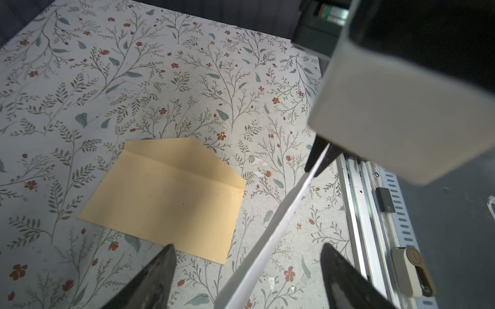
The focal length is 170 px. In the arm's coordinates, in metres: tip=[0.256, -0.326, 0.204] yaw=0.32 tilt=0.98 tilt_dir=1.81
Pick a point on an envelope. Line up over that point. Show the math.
Envelope: at (167, 196)
Spot straight below the gripper: (246, 255)
Offset right in the picture ≈ -0.103 m
Offset up in the picture ≈ 0.080 m
Picture right, in the arm's axes = (cos(yaw), sin(yaw)) = (cos(0.32), sin(0.32)) = (0.949, 0.315)
Picture up, in the arm's axes = (-sin(yaw), cos(yaw)) = (-0.315, 0.949)
Move = offset right × picture right + offset up × picture up = -0.103 × (0.949, 0.315) + 0.080 × (-0.315, 0.949) = (-0.123, 0.043) m
New position = tip + move = (0.256, -0.326) + (-0.123, 0.043) = (0.133, -0.283) m
Length of the move = √((-0.123)² + 0.043²) = 0.130 m
Already lined up (within 0.02 m)? 0.130 ≥ 0.02, so no
